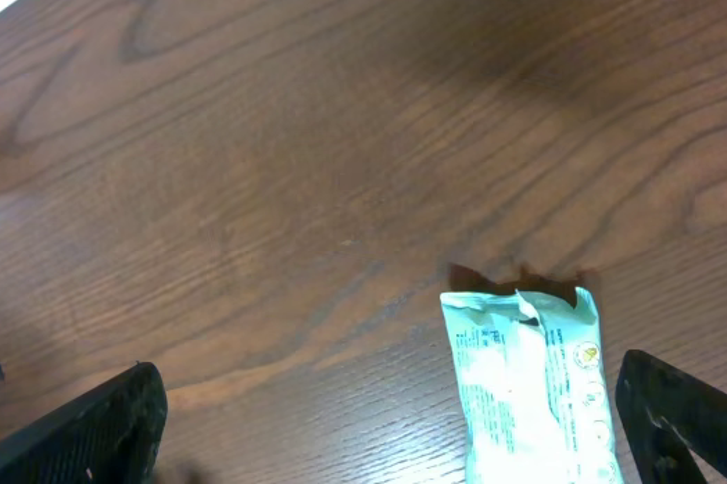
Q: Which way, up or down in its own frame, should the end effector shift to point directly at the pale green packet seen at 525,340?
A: down
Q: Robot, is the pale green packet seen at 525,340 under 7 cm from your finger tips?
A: no
